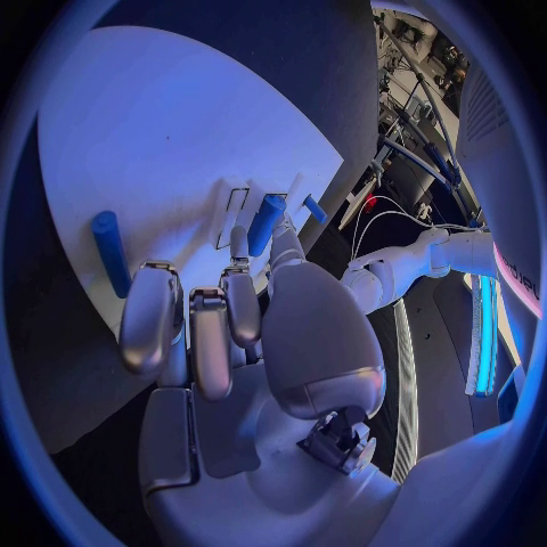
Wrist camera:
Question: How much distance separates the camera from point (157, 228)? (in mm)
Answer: Approximately 88mm.

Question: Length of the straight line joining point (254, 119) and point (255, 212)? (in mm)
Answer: Somewhere around 68mm.

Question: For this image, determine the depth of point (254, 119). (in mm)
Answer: I'd estimate 89mm.

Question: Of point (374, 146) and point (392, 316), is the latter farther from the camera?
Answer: Yes.

